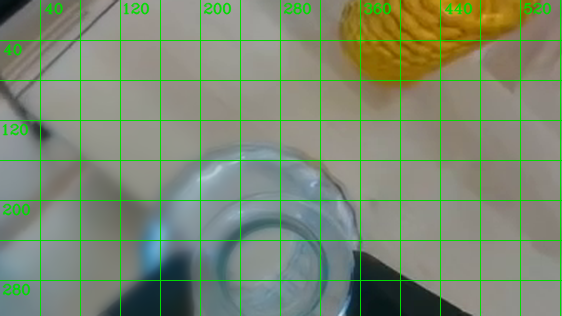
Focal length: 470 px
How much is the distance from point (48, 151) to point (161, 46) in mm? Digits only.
90
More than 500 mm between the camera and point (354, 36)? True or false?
false
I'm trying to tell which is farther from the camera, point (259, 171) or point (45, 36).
point (45, 36)
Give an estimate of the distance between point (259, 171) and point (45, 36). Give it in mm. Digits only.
219
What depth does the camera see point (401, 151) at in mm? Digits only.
274
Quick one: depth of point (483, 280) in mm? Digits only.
271
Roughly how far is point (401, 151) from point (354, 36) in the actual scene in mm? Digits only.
70
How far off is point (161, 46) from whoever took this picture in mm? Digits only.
244
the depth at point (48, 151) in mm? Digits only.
257
